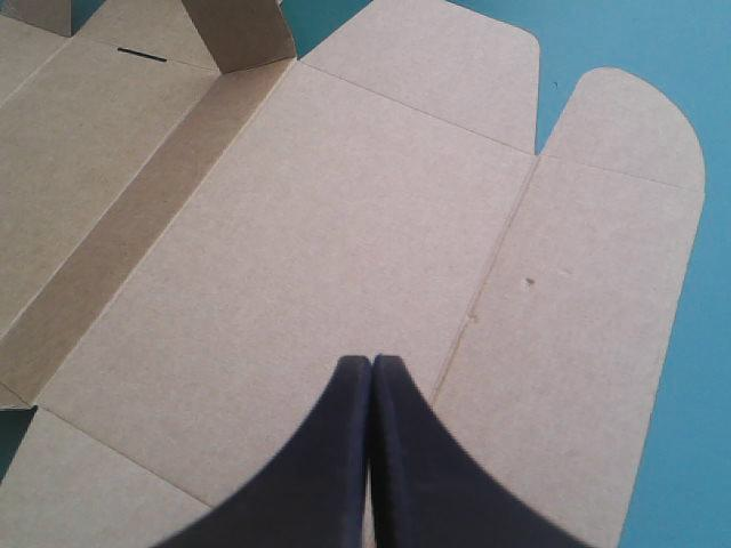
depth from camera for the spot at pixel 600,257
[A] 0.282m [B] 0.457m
[A] 0.282m
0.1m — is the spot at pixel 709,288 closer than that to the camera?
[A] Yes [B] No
[B] No
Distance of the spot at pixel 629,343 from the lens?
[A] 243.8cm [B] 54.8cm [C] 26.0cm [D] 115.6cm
[C] 26.0cm
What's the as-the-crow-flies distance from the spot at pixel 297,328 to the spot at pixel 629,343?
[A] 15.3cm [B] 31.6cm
[A] 15.3cm
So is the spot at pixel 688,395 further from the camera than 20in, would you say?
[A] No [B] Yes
[A] No
